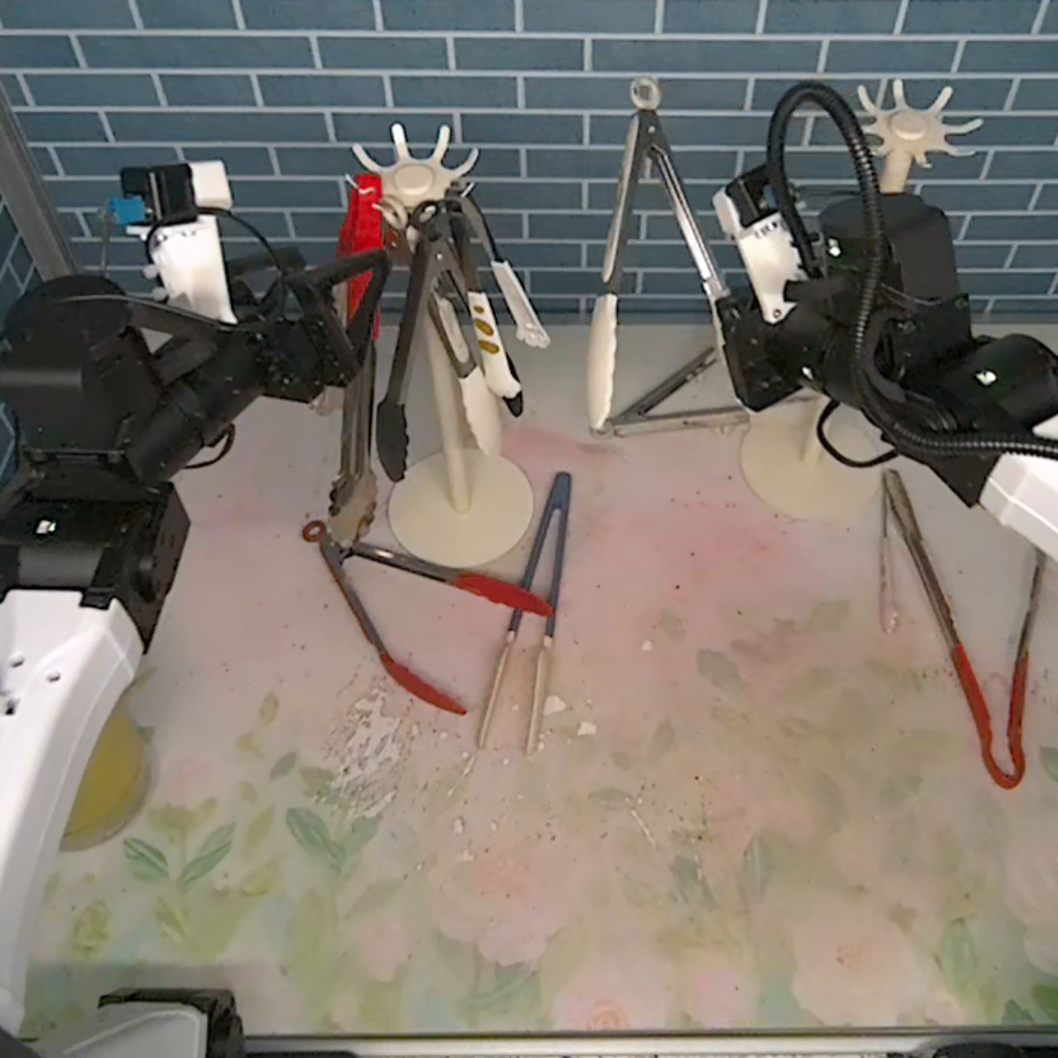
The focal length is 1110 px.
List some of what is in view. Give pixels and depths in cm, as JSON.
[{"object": "black silicone tongs", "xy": [445, 239], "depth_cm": 75.8}, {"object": "blue wooden tip tongs", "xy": [561, 482], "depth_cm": 108.4}, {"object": "steel tongs red handles", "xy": [1010, 773], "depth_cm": 90.5}, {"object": "red tip grey tongs", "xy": [504, 593], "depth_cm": 100.4}]
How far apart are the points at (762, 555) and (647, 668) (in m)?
0.164
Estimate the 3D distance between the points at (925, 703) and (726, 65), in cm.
59.6
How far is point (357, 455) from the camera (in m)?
0.845
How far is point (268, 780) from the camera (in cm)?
90.4
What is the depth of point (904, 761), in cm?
92.4
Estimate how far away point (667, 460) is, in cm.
111.8
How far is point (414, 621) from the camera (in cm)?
99.5
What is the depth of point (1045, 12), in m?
0.992
